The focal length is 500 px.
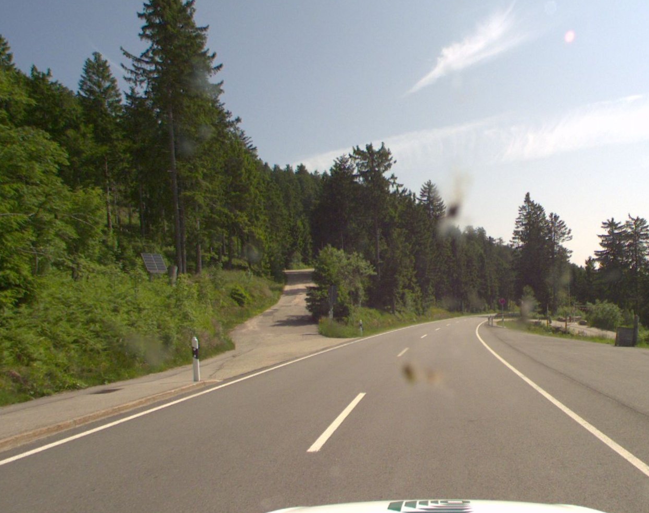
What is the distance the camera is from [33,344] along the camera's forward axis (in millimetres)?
12733

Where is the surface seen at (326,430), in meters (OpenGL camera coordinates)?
(0.06, -2.24, -6.50)

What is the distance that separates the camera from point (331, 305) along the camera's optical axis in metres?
34.0

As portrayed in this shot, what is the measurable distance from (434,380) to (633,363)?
675 cm

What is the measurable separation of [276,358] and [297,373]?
5107 mm

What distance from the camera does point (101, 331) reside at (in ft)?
49.4

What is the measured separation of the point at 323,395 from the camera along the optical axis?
9.35 m

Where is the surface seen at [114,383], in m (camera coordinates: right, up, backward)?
(-5.04, -3.19, -13.60)

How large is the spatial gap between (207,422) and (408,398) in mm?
3237

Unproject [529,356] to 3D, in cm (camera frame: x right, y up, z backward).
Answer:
(677, -322, -1548)

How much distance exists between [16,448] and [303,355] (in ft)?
42.3

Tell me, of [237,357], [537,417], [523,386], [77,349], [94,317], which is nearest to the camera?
[537,417]

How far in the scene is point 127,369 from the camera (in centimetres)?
1454

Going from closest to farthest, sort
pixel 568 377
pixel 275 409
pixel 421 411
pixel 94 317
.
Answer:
pixel 421 411, pixel 275 409, pixel 568 377, pixel 94 317

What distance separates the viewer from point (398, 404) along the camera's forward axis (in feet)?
26.2

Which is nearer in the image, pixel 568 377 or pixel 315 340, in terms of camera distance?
pixel 568 377

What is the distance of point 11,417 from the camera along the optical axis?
8.73 metres

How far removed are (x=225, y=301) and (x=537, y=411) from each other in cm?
3821

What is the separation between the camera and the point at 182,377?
14.0m

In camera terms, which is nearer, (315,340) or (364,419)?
(364,419)

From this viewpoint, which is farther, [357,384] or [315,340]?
[315,340]

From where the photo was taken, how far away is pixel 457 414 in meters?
6.97

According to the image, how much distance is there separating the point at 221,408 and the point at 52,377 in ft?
17.5
